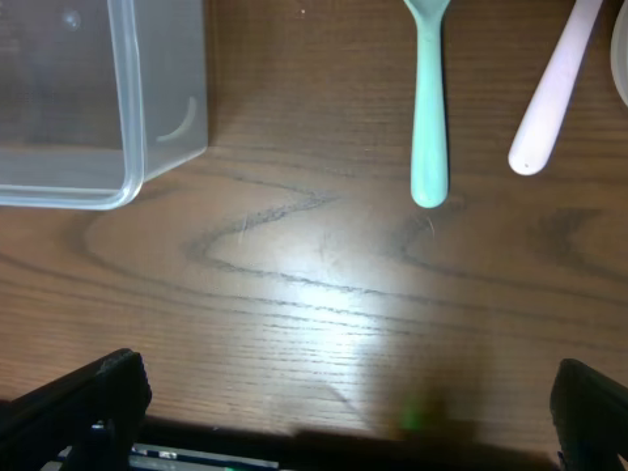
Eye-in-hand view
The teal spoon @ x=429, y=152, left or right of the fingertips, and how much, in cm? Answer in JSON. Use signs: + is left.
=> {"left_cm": -4.9}
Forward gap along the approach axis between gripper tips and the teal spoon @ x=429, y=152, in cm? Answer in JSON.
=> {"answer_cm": 17.3}
